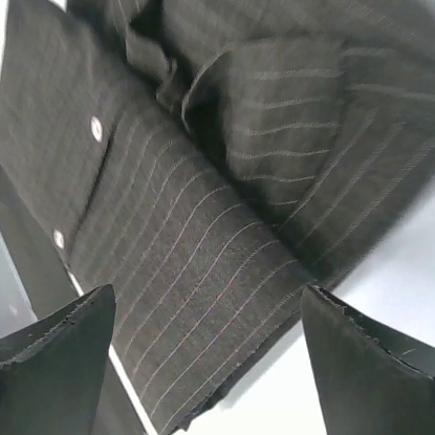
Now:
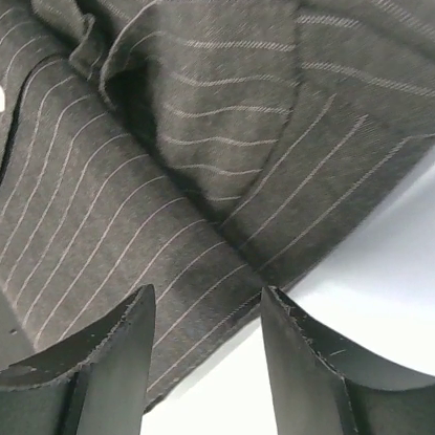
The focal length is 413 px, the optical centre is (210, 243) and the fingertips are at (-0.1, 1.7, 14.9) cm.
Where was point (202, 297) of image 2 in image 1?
[259, 287]
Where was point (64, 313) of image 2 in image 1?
[142, 308]
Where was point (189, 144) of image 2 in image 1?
[253, 158]
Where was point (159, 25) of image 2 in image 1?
[232, 65]
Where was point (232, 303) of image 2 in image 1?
[284, 291]
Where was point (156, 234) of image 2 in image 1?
[222, 232]
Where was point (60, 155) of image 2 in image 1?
[145, 172]
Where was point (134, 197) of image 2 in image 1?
[205, 202]
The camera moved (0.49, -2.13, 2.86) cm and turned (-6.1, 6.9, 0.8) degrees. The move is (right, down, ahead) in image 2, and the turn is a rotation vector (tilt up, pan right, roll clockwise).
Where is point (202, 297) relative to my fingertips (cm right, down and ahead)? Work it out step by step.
Match in image 1: (259, 287)
Lens distortion: small
Corrected for the turn = (259, 287) rotated by (6.1, -6.9, -0.8) degrees = (209, 242)
Parallax in y = 242 - 297 = -55 px
Pixels from centre = 242 - 243 = -1 px
Depth = (focal length * move down - pixels from centre * move ahead) / parallax = (413 * (-2.13) - (-1) * 2.86) / (-55) = (-879.69 - (-2.86)) / (-55) = -876.83 / (-55) = 15.9 cm
Right of the camera = (x - centre x) * depth / focal length = (202 - 210) * 15.9 / 413 = -0.3 cm
Down from the camera = (y - centre y) * depth / focal length = (297 - 243) * 15.9 / 413 = 2.1 cm
From the fingertips = (right, down, depth) - fingertips = (-0.3, 2.1, 15.9) - (-0.1, 1.7, 14.9) = (-0.2, 0.4, 1.0) cm
Between the fingers? yes
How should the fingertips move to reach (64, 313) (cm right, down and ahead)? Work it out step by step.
Match in image 1: (142, 308)
Lens distortion: small
Corrected for the turn = (142, 308) rotated by (6.1, -6.9, -0.8) degrees = (91, 266)
Parallax in y = 266 - 313 = -47 px
Pixels from centre = 266 - 243 = 23 px
Depth = (focal length * move down - pixels from centre * move ahead) / parallax = (413 * (-2.13) - 23 * 2.86) / (-47) = (-879.69 - 65.78) / (-47) = -945.47 / (-47) = 20.1 cm
Right of the camera = (x - centre x) * depth / focal length = (64 - 210) * 20.1 / 413 = -7.1 cm
Down from the camera = (y - centre y) * depth / focal length = (313 - 243) * 20.1 / 413 = 3.4 cm
From the fingertips = (right, down, depth) - fingertips = (-7.1, 3.4, 20.1) - (-0.1, 1.7, 14.9) = (-7.0, 1.7, 5.2) cm
Between the fingers? no
